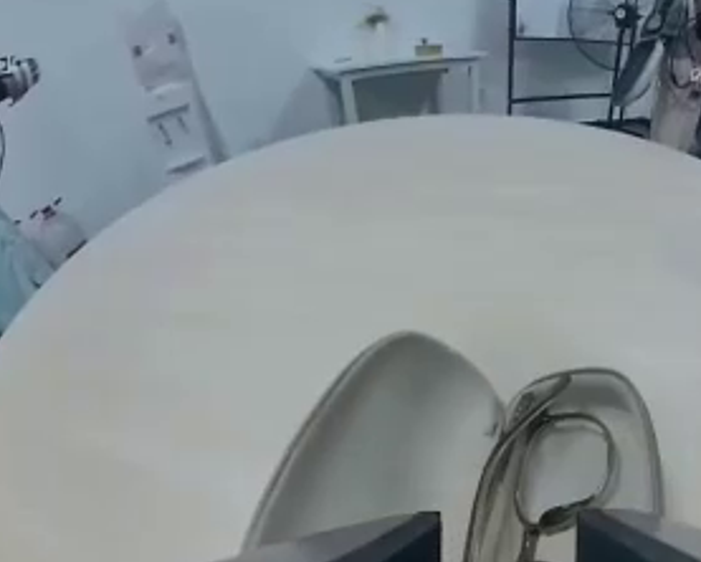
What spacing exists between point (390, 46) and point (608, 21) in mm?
1445

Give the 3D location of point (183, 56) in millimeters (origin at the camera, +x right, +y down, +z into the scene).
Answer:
(-955, -1183, 2027)

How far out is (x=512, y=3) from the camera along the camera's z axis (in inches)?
80.00

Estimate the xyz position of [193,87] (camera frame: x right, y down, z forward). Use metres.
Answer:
(-0.905, -1.047, 2.118)

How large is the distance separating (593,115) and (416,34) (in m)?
1.708

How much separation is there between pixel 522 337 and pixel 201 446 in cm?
21.0

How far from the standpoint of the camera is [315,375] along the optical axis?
0.811ft

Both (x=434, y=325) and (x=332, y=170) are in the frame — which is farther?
(x=332, y=170)

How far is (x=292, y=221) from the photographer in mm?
443

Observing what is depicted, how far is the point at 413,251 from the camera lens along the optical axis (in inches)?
13.32

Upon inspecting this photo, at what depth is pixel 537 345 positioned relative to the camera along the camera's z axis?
8.53 inches

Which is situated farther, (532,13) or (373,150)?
(532,13)

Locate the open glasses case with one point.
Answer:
(363, 429)

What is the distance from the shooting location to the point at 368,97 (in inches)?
97.29

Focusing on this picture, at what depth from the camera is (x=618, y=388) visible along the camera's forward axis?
0.539 ft

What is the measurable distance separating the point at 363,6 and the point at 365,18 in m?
0.077

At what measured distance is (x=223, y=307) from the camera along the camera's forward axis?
0.338 meters
